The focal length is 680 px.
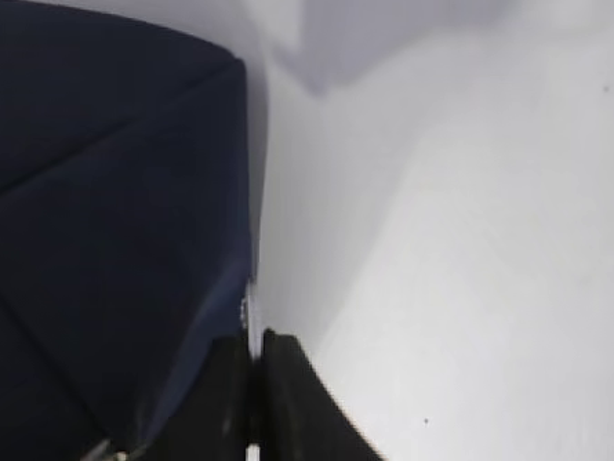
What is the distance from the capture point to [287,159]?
20.3 centimetres

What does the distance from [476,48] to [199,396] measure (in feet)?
0.386

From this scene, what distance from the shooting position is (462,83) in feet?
0.573

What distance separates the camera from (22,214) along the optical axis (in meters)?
0.159

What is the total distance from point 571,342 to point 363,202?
66mm

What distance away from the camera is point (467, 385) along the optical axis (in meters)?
0.198

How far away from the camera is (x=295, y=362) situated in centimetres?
10.4

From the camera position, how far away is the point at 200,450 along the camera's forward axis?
0.262ft

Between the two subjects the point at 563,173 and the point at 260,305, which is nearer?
the point at 563,173

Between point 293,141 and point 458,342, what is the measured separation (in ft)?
0.246

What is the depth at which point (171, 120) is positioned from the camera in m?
0.183

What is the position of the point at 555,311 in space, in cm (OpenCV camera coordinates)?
(6.4, 2.1, 18.1)

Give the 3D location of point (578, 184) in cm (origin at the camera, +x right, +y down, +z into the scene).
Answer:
(6.5, -1.1, 17.0)

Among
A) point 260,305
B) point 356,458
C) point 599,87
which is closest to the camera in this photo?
point 356,458

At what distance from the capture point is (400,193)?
7.49 inches

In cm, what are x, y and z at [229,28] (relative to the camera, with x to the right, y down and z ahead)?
(-2.3, -5.9, 19.8)

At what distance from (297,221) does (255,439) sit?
0.107 m

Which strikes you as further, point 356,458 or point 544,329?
point 544,329

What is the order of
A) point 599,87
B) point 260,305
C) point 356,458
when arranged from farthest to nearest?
point 260,305 > point 599,87 > point 356,458

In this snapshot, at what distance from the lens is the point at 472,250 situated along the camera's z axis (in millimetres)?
186

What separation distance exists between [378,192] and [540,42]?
56 mm

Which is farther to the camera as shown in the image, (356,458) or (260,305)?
(260,305)

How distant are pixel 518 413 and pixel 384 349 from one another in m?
0.040
